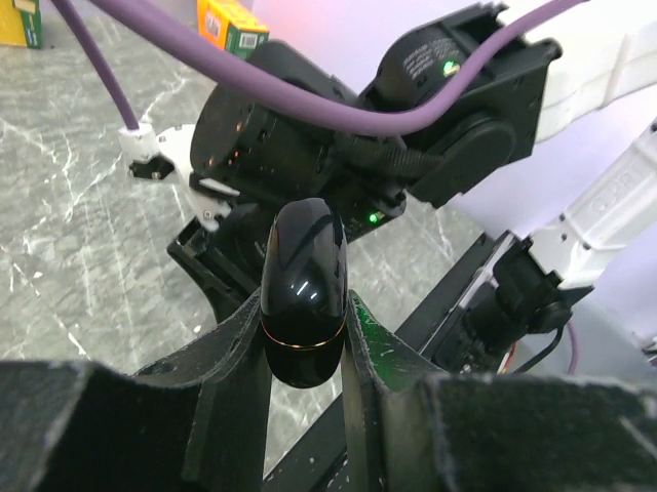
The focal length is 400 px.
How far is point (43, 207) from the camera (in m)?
0.39
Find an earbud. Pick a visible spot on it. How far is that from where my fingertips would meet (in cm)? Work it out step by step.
Where the fingertips would meet: pixel (311, 296), depth ≈ 14.9 cm
Earbud: pixel (304, 272), depth ≈ 10.2 cm
Forward = object depth − fingertip depth = 10.2 − 14.9 = -4.7 cm
Right of the fingertips ≈ 0.0 cm
Down from the fingertips ≈ -1.2 cm
Total distance = √(forward² + right² + down²) = √((-4.7)² + 0.0² + (-1.2)²) = 4.9 cm
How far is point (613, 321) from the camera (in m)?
0.68
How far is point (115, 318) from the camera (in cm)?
34.6
